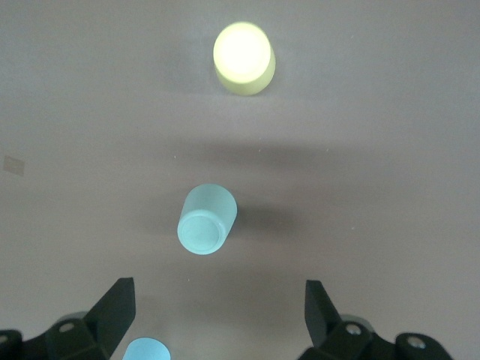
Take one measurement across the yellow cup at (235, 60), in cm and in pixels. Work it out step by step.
Physical size ~ 5.9 cm
Edges: (215, 66), (273, 51)
Size in the image = sqrt((273 - 215)**2 + (66 - 51)**2) = 60 px
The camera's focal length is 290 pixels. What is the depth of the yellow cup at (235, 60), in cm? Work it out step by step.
Distance from the camera = focal length * physical size / size in the image = 290 * 5.9 / 60 = 28.5 cm
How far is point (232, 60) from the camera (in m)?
0.280
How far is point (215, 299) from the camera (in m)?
0.447
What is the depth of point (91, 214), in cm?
42.3
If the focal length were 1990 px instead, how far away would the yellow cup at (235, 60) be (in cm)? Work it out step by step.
Distance from the camera = focal length * physical size / size in the image = 1990 * 5.9 / 60 = 195.7 cm
